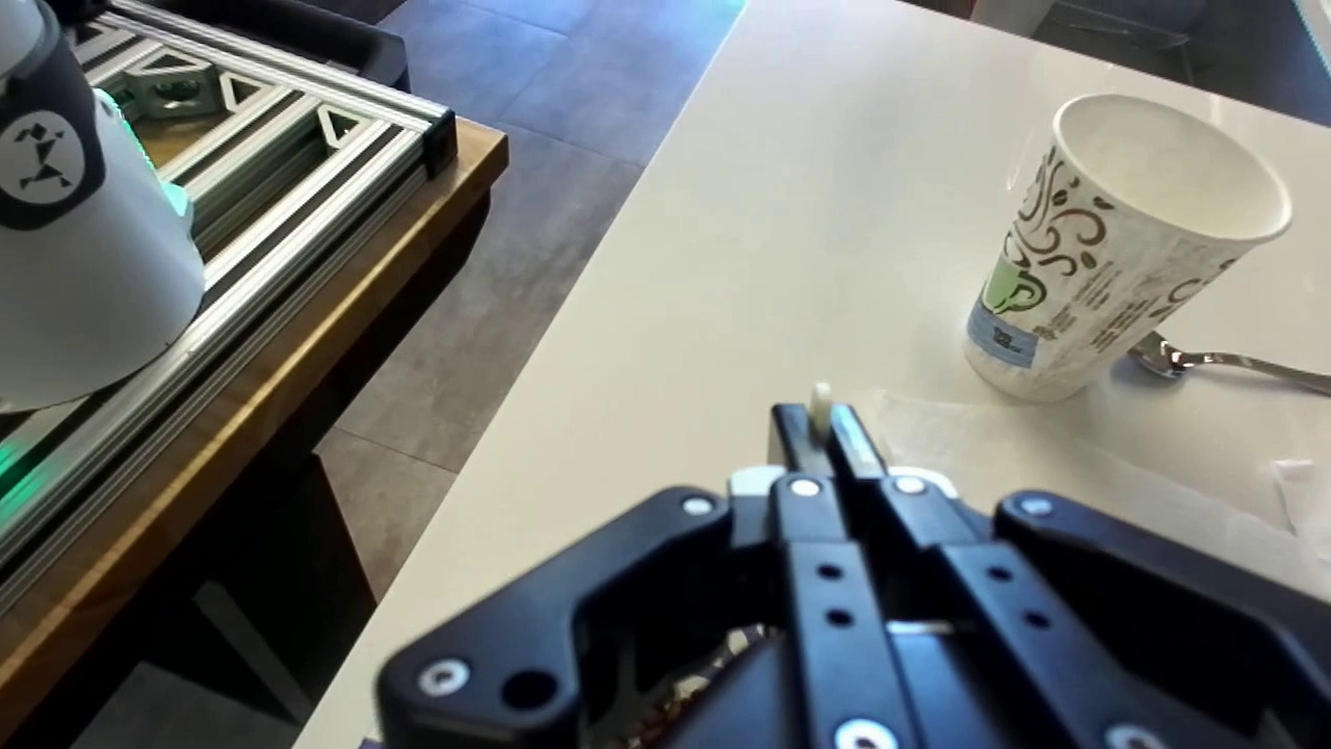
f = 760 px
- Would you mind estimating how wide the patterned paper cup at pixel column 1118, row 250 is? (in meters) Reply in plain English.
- In reality, the patterned paper cup at pixel column 1118, row 250 is 0.078 m wide.
